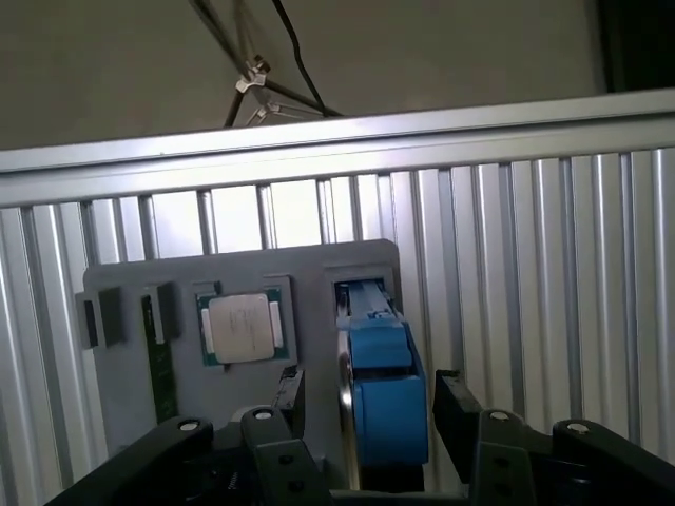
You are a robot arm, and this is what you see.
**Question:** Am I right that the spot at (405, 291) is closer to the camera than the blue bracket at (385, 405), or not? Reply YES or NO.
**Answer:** NO

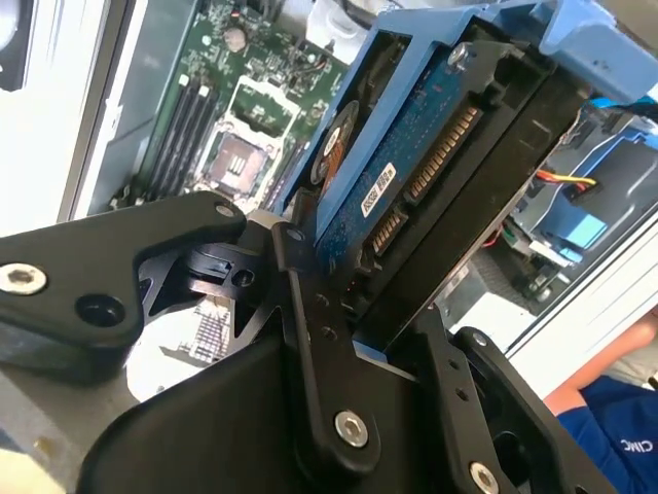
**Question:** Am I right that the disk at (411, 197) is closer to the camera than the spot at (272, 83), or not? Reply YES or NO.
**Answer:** YES

